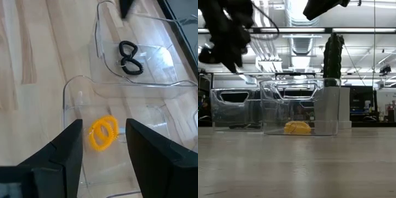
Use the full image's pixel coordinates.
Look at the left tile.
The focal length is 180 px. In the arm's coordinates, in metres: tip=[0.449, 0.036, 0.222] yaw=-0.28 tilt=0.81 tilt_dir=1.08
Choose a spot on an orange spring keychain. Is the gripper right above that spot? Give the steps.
Orange spring keychain: at (103, 132)
Where the gripper would land: (69, 161)
Offset right in the image: about 0.061 m
Offset up in the image: about 0.051 m
Image right, in the arm's axes = (cos(yaw), sin(yaw)) = (cos(-0.28), sin(-0.28)) = (0.961, -0.276)
Image up, in the arm's axes = (-sin(yaw), cos(yaw)) = (0.276, 0.961)
Move = offset right * image right + offset up * image up = 0.061 * (0.961, -0.276) + 0.051 * (0.276, 0.961) = (0.073, 0.032) m
New position = tip + move = (0.449, 0.036) + (0.073, 0.032) = (0.522, 0.068) m
Distance to move = sqrt(0.073^2 + 0.032^2) = 0.080 m
Lined up (within 0.02 m)? 0.080 >= 0.02, so no
